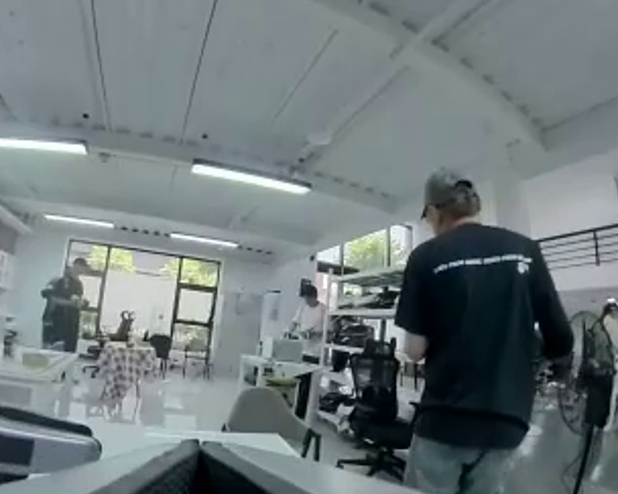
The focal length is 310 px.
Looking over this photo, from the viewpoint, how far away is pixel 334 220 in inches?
196.47

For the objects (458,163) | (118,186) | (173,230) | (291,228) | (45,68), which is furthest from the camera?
(291,228)

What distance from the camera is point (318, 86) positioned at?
2335 millimetres

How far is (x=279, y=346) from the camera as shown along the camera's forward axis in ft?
11.68

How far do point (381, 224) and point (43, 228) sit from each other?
17.032ft

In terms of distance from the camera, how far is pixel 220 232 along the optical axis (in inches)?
189.06

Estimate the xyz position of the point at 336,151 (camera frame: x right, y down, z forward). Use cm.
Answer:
(29.4, -95.3, 320.3)

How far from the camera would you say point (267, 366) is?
3305mm

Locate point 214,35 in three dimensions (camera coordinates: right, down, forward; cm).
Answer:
(-52.0, -141.1, 181.5)

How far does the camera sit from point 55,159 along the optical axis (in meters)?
2.92

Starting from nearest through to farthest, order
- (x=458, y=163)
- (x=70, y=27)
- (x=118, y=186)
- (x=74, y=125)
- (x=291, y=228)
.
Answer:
(x=70, y=27)
(x=74, y=125)
(x=458, y=163)
(x=118, y=186)
(x=291, y=228)

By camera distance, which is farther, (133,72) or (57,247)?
(57,247)

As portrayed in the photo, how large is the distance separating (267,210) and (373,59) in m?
2.93

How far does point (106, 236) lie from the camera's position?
4160mm

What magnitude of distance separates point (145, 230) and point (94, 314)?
1573 millimetres

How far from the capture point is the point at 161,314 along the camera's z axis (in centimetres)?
423.7

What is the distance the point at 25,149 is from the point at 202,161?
7.537ft

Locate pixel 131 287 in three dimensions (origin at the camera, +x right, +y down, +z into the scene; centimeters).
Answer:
(-267.1, 57.5, 412.3)

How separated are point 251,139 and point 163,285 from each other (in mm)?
2693

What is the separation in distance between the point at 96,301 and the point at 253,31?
13.685 ft

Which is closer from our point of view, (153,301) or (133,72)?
(133,72)

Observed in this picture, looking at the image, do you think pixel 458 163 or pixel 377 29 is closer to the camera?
pixel 377 29

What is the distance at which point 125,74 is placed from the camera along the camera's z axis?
200.2 centimetres
